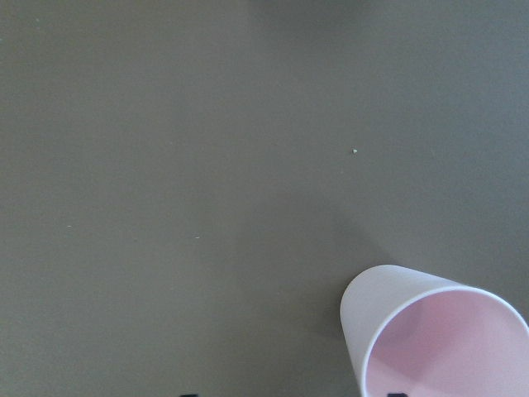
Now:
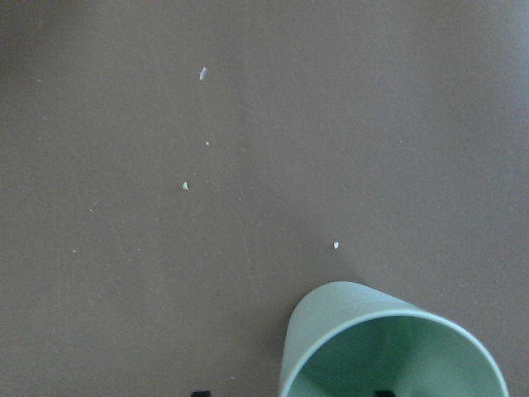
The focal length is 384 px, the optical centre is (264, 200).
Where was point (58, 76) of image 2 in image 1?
out of view
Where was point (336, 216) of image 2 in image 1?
out of view
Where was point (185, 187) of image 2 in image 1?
out of view
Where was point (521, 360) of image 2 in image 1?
out of view
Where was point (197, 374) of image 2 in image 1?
out of view
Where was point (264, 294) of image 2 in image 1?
out of view
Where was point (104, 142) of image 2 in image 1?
out of view
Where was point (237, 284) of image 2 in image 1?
out of view
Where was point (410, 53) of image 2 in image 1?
out of view
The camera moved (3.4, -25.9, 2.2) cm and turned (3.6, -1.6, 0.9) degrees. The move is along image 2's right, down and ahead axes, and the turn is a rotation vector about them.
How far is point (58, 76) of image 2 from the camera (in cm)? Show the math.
Same point in image 1: out of view, so can't triangulate
Estimated depth ≈ 21.3 cm
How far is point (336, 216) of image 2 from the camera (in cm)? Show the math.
Same point in image 1: out of view, so can't triangulate
Estimated depth ≈ 21.4 cm
